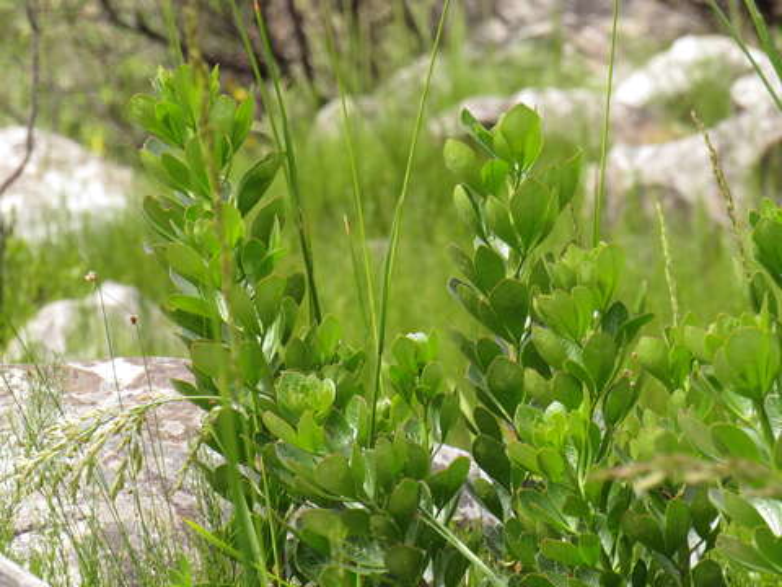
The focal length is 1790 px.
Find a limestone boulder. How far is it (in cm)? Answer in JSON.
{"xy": [92, 326], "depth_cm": 302.9}
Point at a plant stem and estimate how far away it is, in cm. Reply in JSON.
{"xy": [764, 423], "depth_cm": 151.0}
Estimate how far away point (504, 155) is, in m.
1.643
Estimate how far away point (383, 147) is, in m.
3.810
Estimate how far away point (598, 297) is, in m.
1.603
